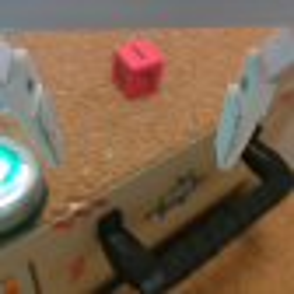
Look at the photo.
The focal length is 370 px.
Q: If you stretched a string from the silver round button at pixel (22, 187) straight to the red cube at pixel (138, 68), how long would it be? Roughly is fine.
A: Approximately 14 centimetres.
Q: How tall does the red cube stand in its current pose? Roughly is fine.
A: Approximately 4 centimetres.
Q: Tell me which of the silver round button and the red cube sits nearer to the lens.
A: The silver round button.
